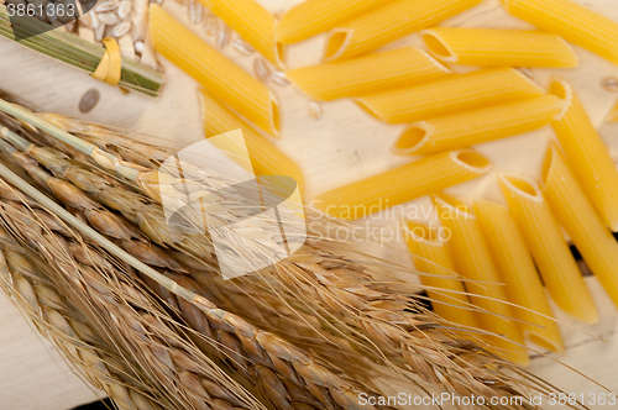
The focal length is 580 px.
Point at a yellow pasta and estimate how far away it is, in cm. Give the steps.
Location: (450, 95)
Opposite edges: (364, 108), (537, 85)
Size in pixels = sqrt((537 - 364)^2 + (108 - 85)^2) = 175 px
Real size ≈ 4.8 cm
Distance from the camera = focal length * real size / size in pixels = 580 * 4.8 / 175 = 15.9 cm
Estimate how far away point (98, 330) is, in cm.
14.3
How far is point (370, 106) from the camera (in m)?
0.16
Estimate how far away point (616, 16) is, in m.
0.17
